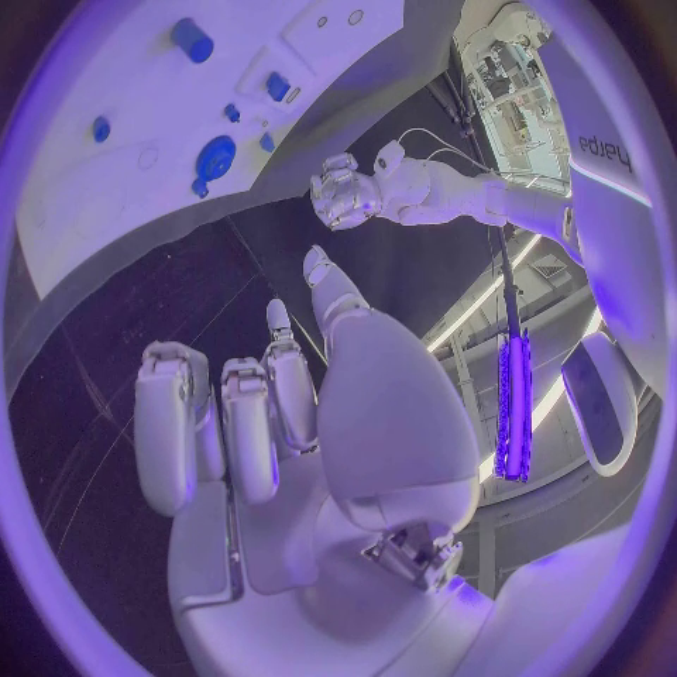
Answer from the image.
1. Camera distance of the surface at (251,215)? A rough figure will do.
86cm
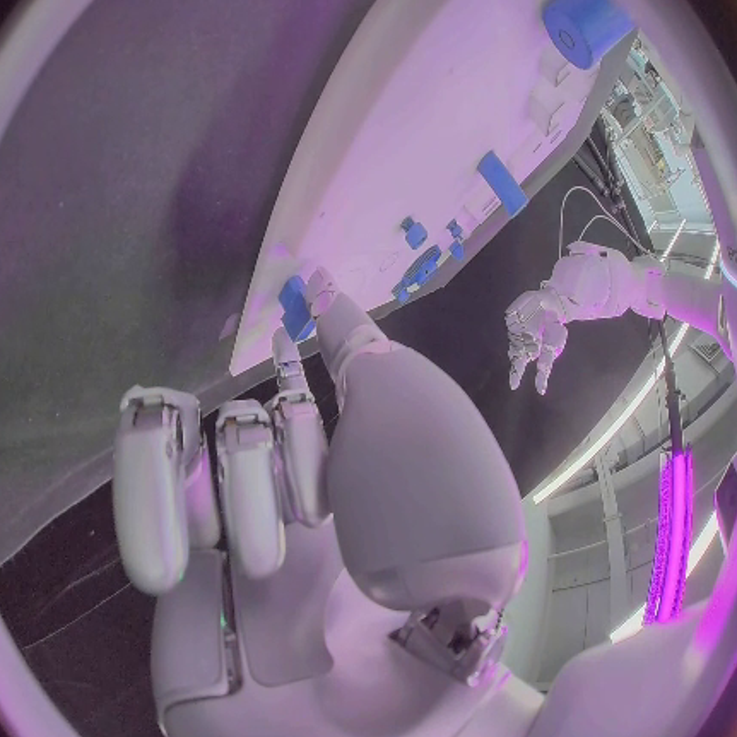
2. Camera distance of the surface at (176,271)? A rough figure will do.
7cm
